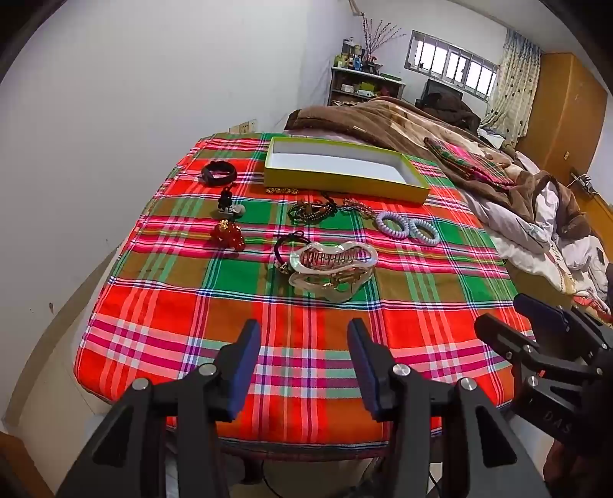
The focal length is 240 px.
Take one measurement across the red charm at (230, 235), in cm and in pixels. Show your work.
True span: about 4.0 cm
Endpoints: (215, 225), (245, 245)
Span in the image = sqrt((245 - 215)^2 + (245 - 225)^2) = 36 px
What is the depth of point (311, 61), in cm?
141.2
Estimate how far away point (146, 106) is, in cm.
59.3
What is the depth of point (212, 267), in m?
0.24
